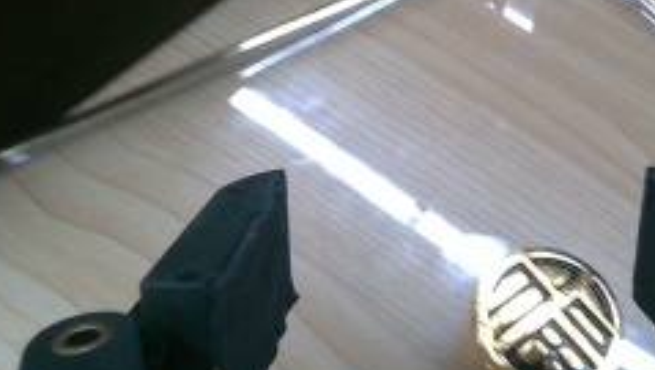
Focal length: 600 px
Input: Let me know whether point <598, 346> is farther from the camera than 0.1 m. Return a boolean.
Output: true
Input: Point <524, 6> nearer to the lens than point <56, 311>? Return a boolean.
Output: false
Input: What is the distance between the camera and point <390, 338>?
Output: 0.15 m
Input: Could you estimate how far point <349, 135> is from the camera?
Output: 0.18 m
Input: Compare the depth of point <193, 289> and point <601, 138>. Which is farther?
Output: point <601, 138>
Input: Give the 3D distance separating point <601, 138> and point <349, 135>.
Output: 0.08 m
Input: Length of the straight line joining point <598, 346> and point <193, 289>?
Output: 0.11 m
